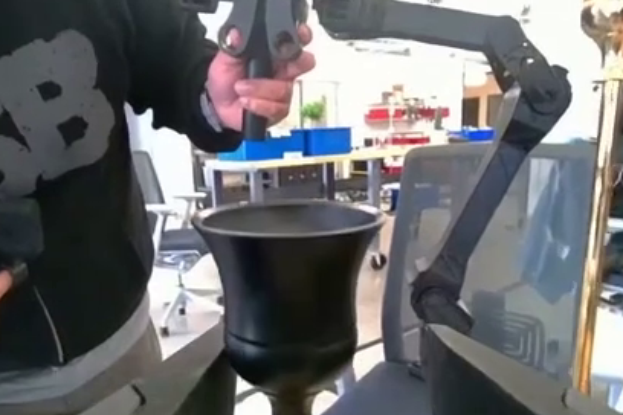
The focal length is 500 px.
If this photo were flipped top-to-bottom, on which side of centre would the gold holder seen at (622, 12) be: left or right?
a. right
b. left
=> a. right
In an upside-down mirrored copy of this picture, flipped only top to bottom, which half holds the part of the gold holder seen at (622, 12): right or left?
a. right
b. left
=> a. right
